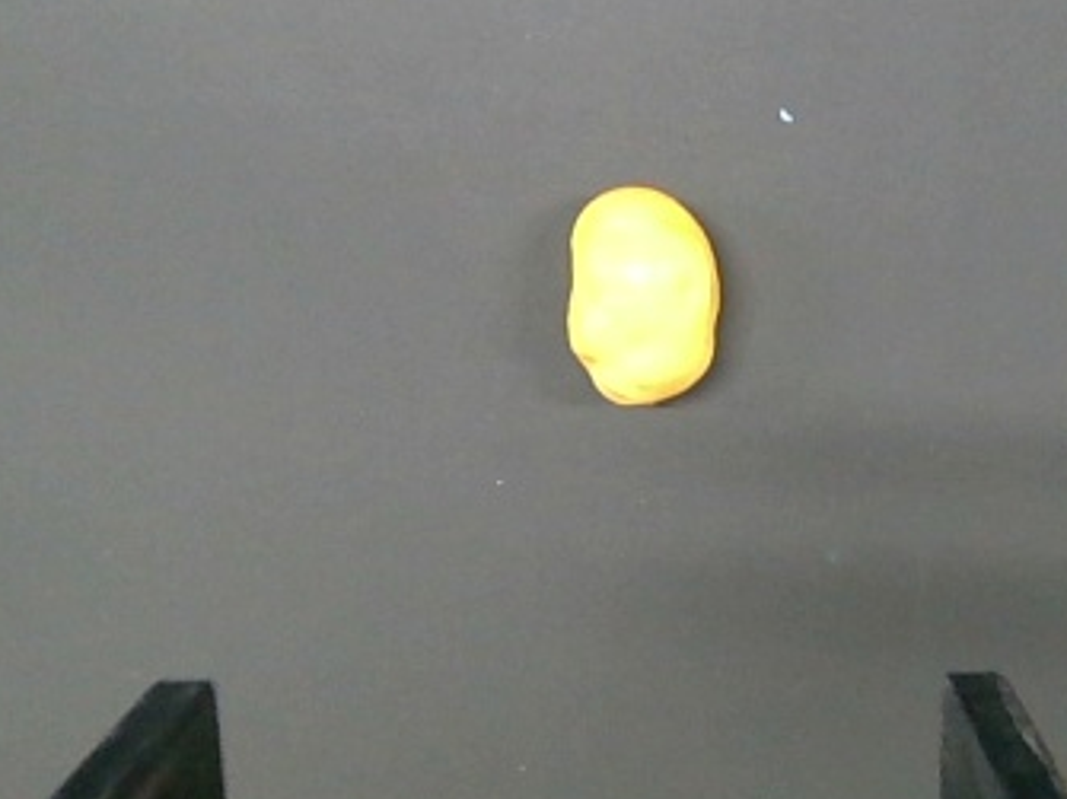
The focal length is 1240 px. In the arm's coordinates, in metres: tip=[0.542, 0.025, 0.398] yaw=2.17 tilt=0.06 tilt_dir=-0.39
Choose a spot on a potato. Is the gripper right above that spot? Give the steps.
Potato: at (644, 297)
Where the gripper would land: (680, 337)
Error right in the picture ~ -0.014 m
Error up in the picture ~ 0.018 m
Picture right, in the arm's axes = (cos(yaw), sin(yaw)) = (cos(2.17), sin(2.17)) = (-0.564, 0.826)
Picture up, in the arm's axes = (-sin(yaw), cos(yaw)) = (-0.826, -0.564)
Move = error right * picture right + error up * picture up = -0.014 * (-0.564, 0.826) + 0.018 * (-0.826, -0.564) = (-0.007, -0.022) m
Goal = tip + move = (0.542, 0.025) + (-0.007, -0.022) = (0.535, 0.003) m
Distance to move = sqrt((-0.007)**2 + (-0.022)**2) = 0.023 m
Lined up (within 0.02 m)? 0.023 >= 0.02, so no
